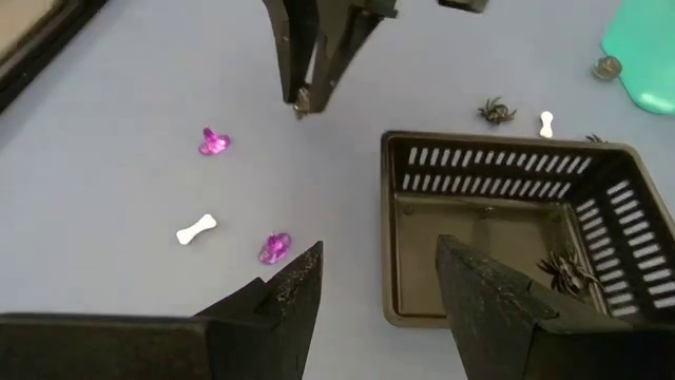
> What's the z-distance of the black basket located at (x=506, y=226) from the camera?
Roughly 0.233 m
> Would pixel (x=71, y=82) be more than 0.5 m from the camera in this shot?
No
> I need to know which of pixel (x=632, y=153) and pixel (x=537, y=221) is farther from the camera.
Pixel (x=537, y=221)
